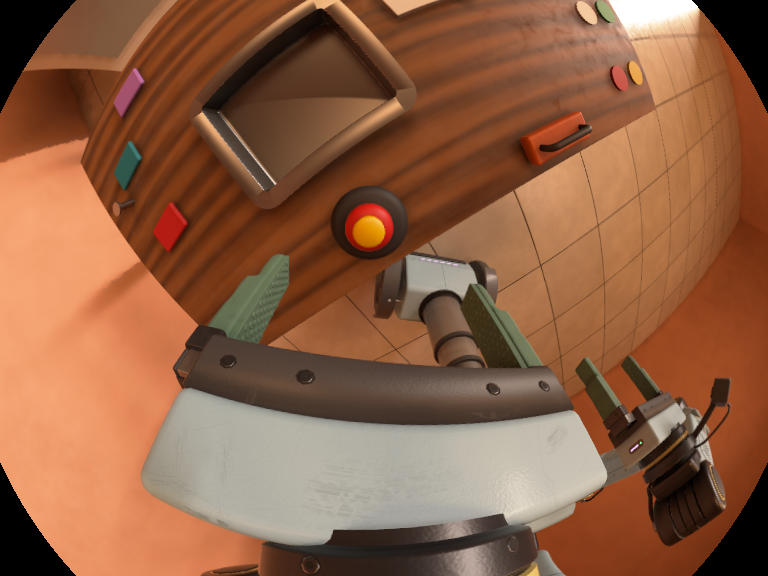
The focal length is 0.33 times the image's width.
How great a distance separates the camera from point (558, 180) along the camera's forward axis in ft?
3.667

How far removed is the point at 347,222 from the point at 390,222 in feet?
0.200

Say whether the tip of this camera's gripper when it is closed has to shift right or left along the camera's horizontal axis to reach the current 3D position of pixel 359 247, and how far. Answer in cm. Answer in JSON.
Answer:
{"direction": "left", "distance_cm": 3.4}

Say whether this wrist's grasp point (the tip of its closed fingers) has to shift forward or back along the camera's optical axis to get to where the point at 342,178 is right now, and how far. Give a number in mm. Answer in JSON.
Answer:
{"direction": "forward", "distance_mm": 194}

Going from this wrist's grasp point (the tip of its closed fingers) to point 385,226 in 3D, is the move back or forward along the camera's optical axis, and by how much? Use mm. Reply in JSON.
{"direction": "forward", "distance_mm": 198}

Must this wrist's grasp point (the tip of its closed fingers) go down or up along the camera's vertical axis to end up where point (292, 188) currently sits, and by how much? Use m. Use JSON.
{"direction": "up", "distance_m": 0.128}

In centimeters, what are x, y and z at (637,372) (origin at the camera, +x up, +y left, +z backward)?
(-11.2, -33.7, -20.3)

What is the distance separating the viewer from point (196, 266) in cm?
40.1

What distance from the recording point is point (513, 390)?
6.3 cm

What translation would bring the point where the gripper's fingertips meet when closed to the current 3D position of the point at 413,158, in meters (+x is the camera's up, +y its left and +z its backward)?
(0.185, -0.045, -0.182)

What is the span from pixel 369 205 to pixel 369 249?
65 mm

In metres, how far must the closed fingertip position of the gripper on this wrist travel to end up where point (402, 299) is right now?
0.899

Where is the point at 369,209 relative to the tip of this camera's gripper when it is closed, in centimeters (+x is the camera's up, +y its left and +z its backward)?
(10.6, 1.8, -18.8)

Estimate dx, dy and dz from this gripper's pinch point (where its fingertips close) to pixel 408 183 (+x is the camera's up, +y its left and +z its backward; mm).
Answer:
(152, -39, -201)

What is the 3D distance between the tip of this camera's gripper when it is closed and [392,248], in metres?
0.248

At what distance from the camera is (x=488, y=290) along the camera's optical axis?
107.8cm

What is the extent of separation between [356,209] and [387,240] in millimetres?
64

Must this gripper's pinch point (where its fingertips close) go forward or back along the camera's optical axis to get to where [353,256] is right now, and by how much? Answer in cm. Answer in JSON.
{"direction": "forward", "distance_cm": 25.2}

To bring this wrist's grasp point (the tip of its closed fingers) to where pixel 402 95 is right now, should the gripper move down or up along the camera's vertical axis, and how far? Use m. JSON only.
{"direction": "up", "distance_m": 0.233}

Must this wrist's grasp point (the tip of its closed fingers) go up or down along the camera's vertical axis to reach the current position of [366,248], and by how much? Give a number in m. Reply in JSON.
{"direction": "up", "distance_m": 0.055}
